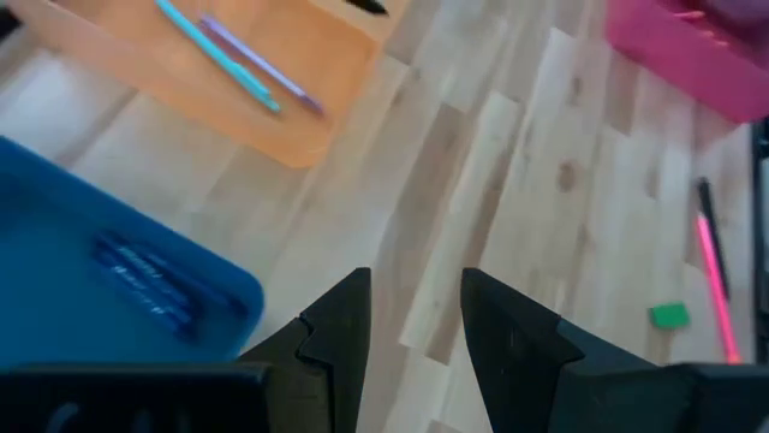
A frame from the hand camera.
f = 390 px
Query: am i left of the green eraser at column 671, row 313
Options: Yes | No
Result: Yes
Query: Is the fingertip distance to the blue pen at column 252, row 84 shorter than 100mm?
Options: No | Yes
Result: No
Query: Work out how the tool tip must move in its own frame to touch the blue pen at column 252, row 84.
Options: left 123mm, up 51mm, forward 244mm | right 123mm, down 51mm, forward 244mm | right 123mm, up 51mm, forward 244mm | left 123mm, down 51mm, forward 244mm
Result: left 123mm, up 51mm, forward 244mm
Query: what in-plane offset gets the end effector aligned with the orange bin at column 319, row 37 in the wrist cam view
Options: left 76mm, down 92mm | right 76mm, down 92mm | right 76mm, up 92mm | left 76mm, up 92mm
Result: left 76mm, up 92mm
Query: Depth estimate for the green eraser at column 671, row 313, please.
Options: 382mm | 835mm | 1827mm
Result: 382mm
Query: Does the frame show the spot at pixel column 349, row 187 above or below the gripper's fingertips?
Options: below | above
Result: above
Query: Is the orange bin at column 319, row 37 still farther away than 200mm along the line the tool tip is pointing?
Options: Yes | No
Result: Yes
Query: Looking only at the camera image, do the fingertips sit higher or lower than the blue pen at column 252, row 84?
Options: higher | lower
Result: lower
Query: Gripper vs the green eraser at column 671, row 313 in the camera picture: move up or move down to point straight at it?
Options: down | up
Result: down
